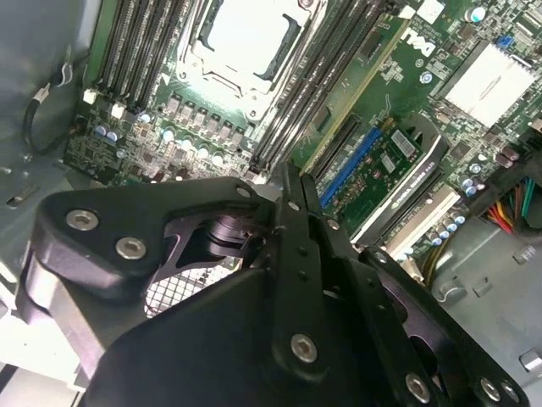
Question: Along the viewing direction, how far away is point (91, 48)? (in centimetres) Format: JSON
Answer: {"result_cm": 22.9}

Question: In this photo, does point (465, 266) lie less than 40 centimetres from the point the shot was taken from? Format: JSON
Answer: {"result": true}

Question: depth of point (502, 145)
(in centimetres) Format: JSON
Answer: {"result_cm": 25.6}

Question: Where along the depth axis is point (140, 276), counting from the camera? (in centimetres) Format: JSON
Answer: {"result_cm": 7.0}

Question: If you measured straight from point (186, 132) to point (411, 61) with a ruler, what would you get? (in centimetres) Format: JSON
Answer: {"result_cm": 16.9}

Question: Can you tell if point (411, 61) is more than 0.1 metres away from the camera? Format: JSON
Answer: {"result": true}

